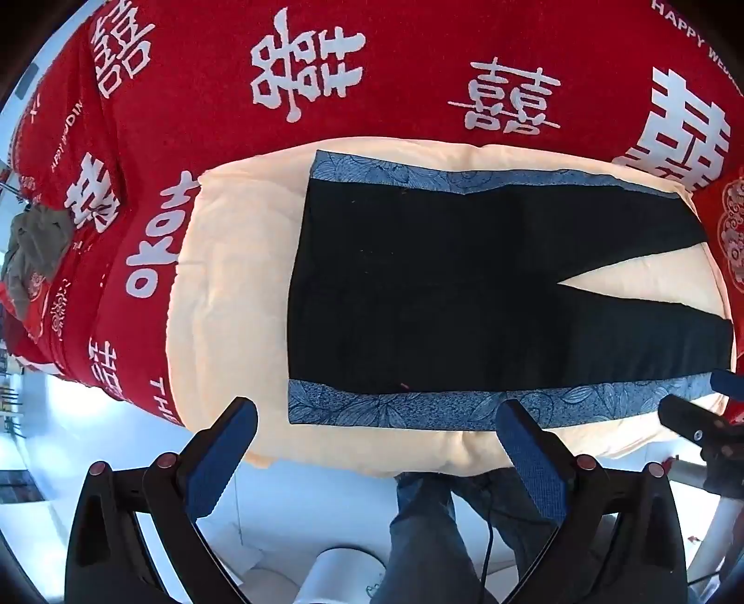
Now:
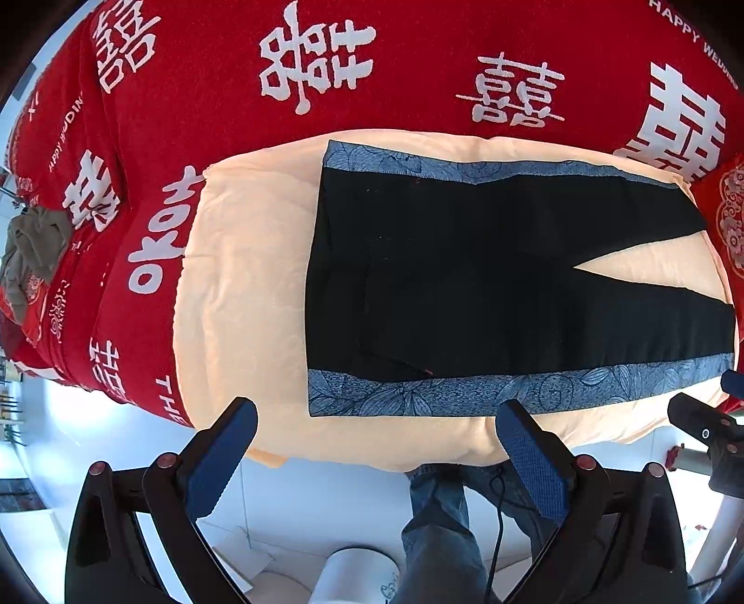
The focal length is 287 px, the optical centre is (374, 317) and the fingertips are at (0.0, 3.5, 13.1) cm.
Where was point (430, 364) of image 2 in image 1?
[407, 377]
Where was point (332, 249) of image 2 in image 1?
[316, 260]
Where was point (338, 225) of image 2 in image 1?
[323, 236]
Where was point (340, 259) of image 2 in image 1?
[324, 270]
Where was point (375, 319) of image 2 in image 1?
[354, 332]
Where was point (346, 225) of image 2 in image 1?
[329, 237]
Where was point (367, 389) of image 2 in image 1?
[344, 400]
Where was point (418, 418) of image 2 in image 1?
[393, 430]
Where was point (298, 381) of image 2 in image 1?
[280, 389]
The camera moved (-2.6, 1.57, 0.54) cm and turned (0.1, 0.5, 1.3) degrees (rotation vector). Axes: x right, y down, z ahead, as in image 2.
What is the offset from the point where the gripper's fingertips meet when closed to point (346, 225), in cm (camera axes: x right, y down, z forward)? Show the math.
Same point in image 1: (329, 237)
Lens distortion: small
Corrected for the turn = (329, 237) rotated by (-0.1, -0.5, -1.3) degrees = (325, 238)
Disparity in x = 325 − 346 = -21 px
Pixels from centre = 325 − 374 = -49 px
Depth = (focal length × move right − pixels from centre × move ahead) / disparity = (287 × (-2.6) − (-49) × 0.54) / (-21) = (-746.2 − (-26.46)) / (-21) = -719.74 / (-21) = 34.3 cm
Right of the camera ≈ -3.6 cm
Down from the camera ≈ -11.5 cm
Offset = (right, down, depth) − fingertips = (-3.6, -11.5, 34.3) − (0.0, 3.5, 13.1) = (-3.6, -15.0, 21.2) cm
Would the fingertips close on that exact spot? no
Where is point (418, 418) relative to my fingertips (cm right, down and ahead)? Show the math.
Same point in image 1: (393, 430)
Lens distortion: small
Corrected for the turn = (393, 430) rotated by (-0.1, -0.5, -1.3) degrees = (393, 430)
Disparity in x = 393 − 418 = -25 px
Pixels from centre = 393 − 374 = 19 px
Depth = (focal length × move right − pixels from centre × move ahead) / disparity = (287 × (-2.6) − 19 × 0.54) / (-25) = (-746.2 − 10.26) / (-25) = -756.46 / (-25) = 30.3 cm
Right of the camera ≈ 4.8 cm
Down from the camera ≈ 11.3 cm
Offset = (right, down, depth) − fingertips = (4.8, 11.3, 30.3) − (0.0, 3.5, 13.1) = (4.8, 7.8, 17.2) cm
Would the fingertips close on that exact spot? no
